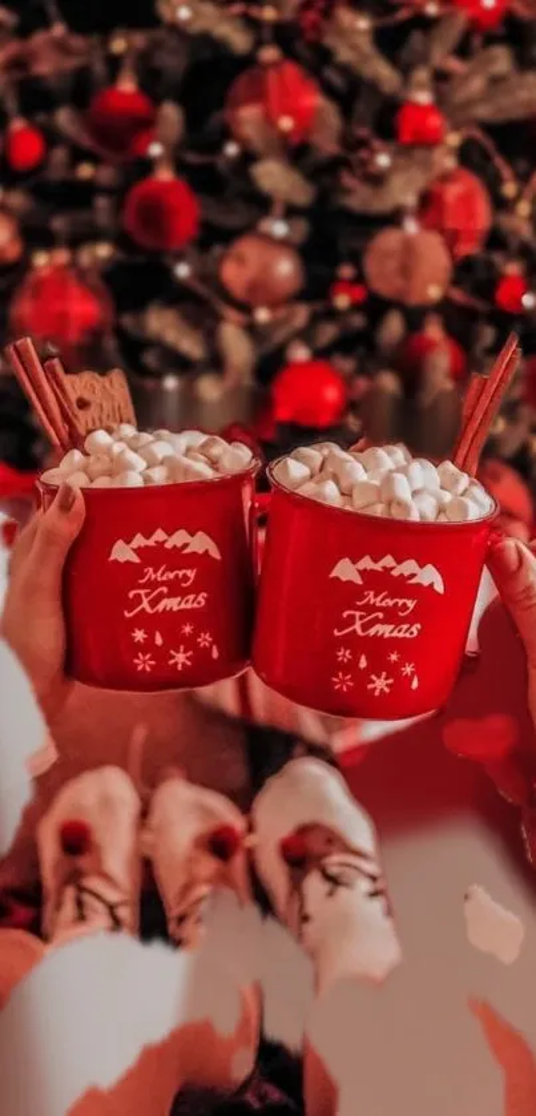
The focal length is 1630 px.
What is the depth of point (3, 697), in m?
0.667
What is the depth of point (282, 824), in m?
0.660
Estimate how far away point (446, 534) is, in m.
0.583
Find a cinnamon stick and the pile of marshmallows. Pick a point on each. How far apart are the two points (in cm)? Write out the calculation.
Cinnamon stick: pixel (484, 407), depth ~ 63.7 cm
Pile of marshmallows: pixel (383, 484), depth ~ 59.2 cm
Difference across the image ~ 5.3 cm
Depth difference = 63.7 - 59.2 = 4.5 cm
Total distance = sqrt(difference across the image**2 + depth difference**2) = sqrt(5.3**2 + 4.5**2) = 7.0 cm
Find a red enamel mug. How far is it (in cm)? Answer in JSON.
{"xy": [365, 608], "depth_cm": 58.7}
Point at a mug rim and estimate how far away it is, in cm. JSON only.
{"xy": [378, 519], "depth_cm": 58.0}
